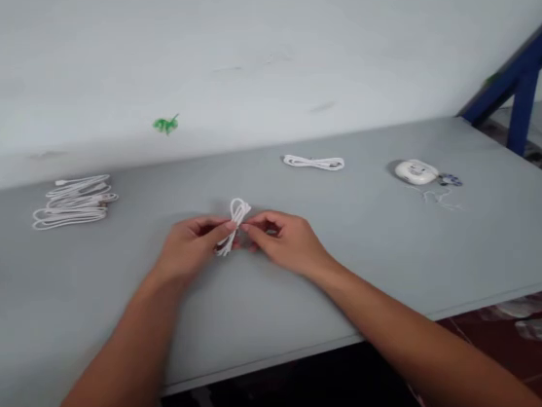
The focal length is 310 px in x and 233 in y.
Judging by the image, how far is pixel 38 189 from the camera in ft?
1.481

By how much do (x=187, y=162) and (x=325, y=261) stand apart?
342mm

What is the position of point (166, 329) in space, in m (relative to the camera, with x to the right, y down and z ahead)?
(-0.111, 0.174, 0.333)

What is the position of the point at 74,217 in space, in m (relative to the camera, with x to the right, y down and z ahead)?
(-0.293, 0.029, 0.427)

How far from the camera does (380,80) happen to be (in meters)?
0.618

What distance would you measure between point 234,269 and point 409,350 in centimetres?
21.7

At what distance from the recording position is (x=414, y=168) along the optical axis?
0.549 m

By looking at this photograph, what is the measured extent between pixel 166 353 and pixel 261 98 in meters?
0.541

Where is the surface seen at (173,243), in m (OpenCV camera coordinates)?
(-0.117, 0.063, 0.364)

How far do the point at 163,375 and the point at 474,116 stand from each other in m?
0.795

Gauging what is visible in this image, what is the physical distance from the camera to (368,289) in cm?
37.5

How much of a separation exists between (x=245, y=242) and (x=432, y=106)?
1.822 ft

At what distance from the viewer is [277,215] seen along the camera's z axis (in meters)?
0.396

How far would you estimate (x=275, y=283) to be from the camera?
45.6 centimetres

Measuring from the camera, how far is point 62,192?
450 millimetres

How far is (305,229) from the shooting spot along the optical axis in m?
0.390

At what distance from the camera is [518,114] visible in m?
0.638
